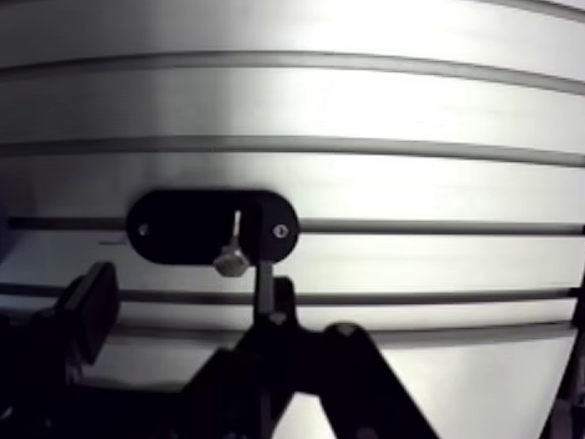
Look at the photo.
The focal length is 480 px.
range to point <48, 274> (millimetres): 295
range to point <488, 21> (millimetres): 258
range to point <459, 34> (millimetres): 260
range to point <210, 72> (millimetres): 261
